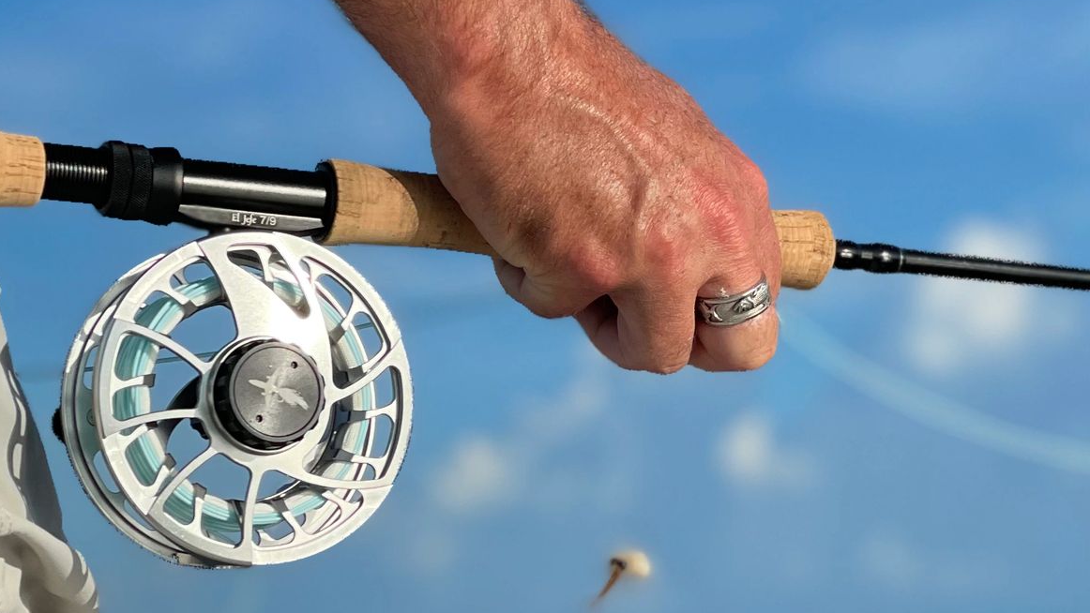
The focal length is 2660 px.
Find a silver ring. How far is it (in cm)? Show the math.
Location: (734, 306)
Endpoints: (699, 316), (771, 295)
Apparent size = sqrt((771 - 699)^2 + (316 - 295)^2) = 75 px
Real size: about 2.4 cm
Depth = focal length * real size / apparent size = 2660 * 2.4 / 75 = 85.1 cm
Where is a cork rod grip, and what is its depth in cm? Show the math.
Location: (449, 227)
Endpoints: (338, 205), (835, 252)
Apparent size = sqrt((835 - 338)^2 + (252 - 205)^2) = 499 px
Real size: about 16.6 cm
Depth = focal length * real size / apparent size = 2660 * 16.6 / 499 = 88.5 cm
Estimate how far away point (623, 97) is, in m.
0.824
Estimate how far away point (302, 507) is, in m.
0.839
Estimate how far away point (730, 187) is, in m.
0.839
